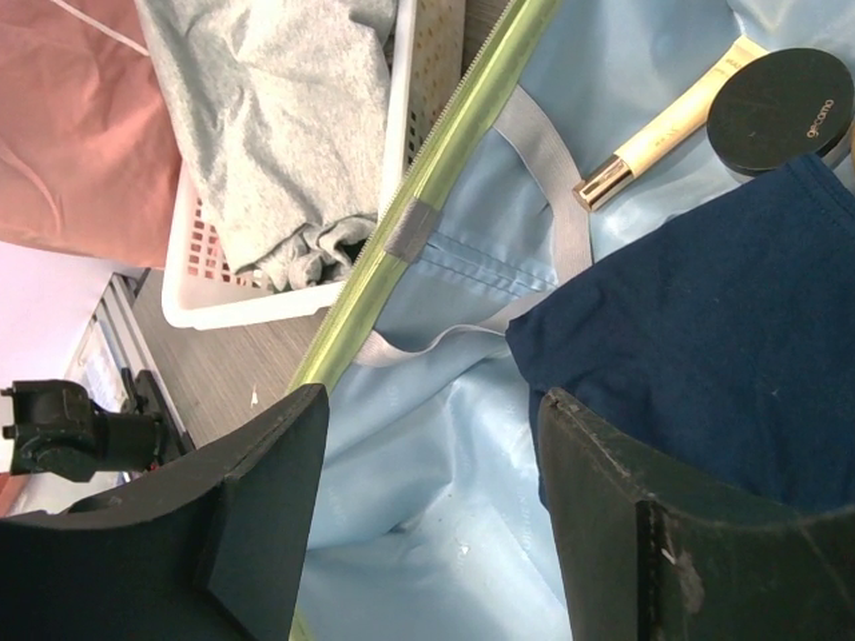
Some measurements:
(1) Does steering the gripper right carry it toward the black round compact at [779, 110]? Yes or no?
Solution: Yes.
(2) gripper moves left: farther from the cream tube at [663, 127]? Yes or no?
Solution: Yes.
